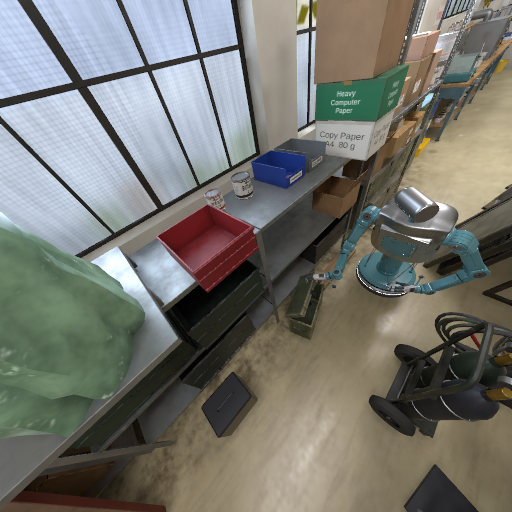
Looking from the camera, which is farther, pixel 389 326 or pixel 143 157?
pixel 389 326

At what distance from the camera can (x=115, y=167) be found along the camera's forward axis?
1.024m

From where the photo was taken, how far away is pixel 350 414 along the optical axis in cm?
130.0

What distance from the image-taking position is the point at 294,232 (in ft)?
5.246

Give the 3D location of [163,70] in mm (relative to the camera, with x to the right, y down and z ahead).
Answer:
(-498, -1000, 986)

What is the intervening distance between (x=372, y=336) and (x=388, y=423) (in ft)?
1.896

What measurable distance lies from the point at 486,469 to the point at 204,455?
171.5cm

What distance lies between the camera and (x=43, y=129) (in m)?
0.801

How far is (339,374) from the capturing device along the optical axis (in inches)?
57.57

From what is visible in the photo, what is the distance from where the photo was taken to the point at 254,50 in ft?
3.794

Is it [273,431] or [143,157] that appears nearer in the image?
[143,157]

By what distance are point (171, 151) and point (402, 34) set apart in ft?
4.682

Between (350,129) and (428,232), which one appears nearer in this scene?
(428,232)

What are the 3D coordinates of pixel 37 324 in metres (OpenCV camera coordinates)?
(-0.400, 0.126, 0.335)

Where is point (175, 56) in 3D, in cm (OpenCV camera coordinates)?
(-43.8, -108.4, 99.5)

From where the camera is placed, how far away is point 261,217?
3.365 feet

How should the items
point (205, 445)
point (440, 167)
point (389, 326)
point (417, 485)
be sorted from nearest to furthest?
1. point (417, 485)
2. point (205, 445)
3. point (389, 326)
4. point (440, 167)

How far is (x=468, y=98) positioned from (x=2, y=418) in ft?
25.406

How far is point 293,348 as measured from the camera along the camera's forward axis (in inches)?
64.83

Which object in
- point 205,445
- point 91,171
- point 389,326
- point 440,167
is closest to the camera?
point 91,171

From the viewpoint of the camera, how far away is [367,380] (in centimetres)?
140.7

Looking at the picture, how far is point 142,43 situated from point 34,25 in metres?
0.386

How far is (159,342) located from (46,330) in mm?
230
